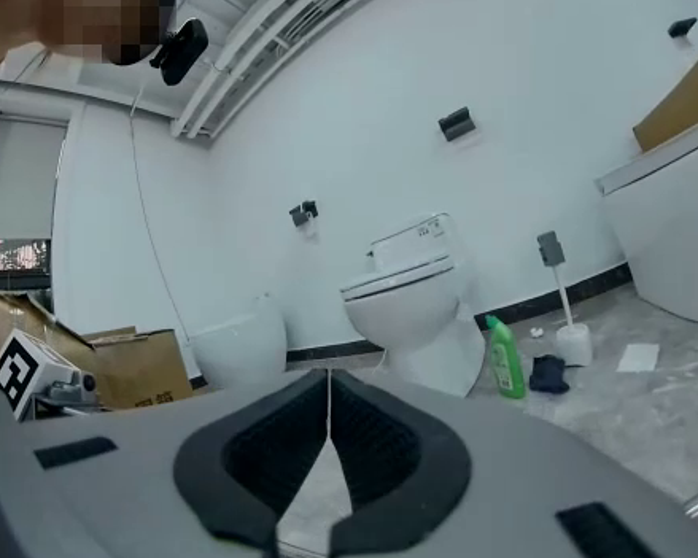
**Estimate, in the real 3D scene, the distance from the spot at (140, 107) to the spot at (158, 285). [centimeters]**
Roughly 182.6 cm in a straight line.

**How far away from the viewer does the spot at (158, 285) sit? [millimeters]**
Looks like 1593 mm.

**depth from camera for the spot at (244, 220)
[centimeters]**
Roughly 203.3 cm from the viewpoint.

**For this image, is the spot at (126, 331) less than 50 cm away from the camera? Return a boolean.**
False

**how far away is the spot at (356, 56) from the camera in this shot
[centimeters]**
Approximately 130.8 cm.

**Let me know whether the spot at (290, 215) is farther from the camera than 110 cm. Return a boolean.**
True

